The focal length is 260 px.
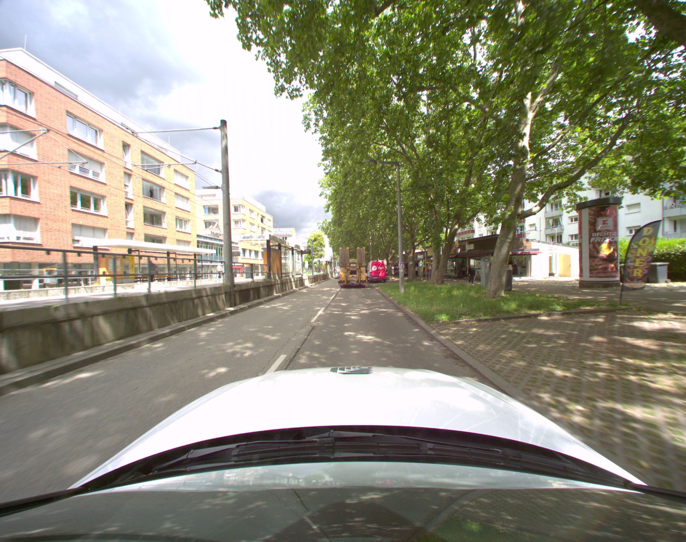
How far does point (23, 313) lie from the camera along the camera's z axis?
3.72 meters

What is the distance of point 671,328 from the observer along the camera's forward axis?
5.06 m

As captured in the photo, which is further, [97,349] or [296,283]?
[296,283]

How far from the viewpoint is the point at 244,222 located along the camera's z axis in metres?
50.2

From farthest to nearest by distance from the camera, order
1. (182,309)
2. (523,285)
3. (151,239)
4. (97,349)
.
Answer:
1. (151,239)
2. (523,285)
3. (182,309)
4. (97,349)

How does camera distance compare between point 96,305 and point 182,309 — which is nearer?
point 96,305

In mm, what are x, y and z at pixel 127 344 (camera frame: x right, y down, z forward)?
(-4302, 1452, 5012)

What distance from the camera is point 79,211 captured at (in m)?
19.7

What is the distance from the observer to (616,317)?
6.20 meters

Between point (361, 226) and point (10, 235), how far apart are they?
2844cm

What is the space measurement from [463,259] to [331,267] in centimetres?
2815

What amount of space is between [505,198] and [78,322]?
11432mm

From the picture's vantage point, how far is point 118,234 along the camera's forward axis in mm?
22912

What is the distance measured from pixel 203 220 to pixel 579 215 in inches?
2108

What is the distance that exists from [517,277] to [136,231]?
35207 millimetres

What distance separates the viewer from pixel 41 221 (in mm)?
17336

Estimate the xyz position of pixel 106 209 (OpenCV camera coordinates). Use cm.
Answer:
(-2062, -505, 2193)

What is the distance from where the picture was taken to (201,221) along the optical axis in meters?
48.9

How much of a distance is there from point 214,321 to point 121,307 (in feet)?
8.98

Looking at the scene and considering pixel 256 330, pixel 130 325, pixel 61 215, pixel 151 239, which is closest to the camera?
pixel 130 325

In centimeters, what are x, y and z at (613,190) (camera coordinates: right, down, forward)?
(1445, -421, 1397)

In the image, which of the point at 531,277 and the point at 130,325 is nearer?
the point at 130,325

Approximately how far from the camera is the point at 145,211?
28.1 meters
